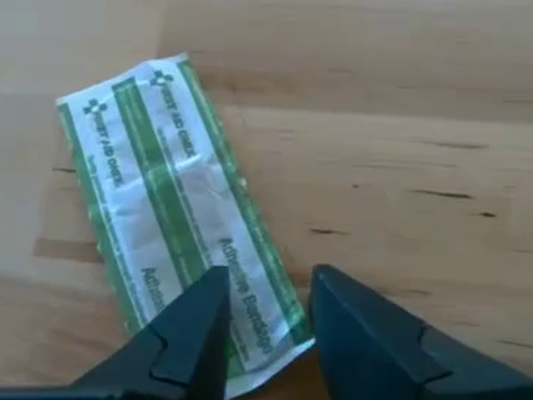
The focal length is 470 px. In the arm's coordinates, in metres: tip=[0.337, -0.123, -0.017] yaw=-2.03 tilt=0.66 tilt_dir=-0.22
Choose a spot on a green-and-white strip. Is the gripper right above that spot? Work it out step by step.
Green-and-white strip: pixel (180, 217)
Going straight down, the gripper lands at: (277, 282)
Gap right in the picture ≈ -0.024 m
Gap up in the picture ≈ 0.016 m
Picture right, in the arm's axes = (cos(yaw), sin(yaw)) = (cos(-2.03), sin(-2.03)) = (-0.443, -0.896)
Picture up, in the arm's axes = (-sin(yaw), cos(yaw)) = (0.896, -0.443)
Move = gap right × picture right + gap up × picture up = -0.024 × (-0.443, -0.896) + 0.016 × (0.896, -0.443) = (0.025, 0.014) m
Target = tip + move = (0.337, -0.123) + (0.025, 0.014) = (0.362, -0.109) m
Length of the move = √(0.025² + 0.014²) = 0.029 m
Lined up (within 0.02 m)? 0.029 ≥ 0.02, so no
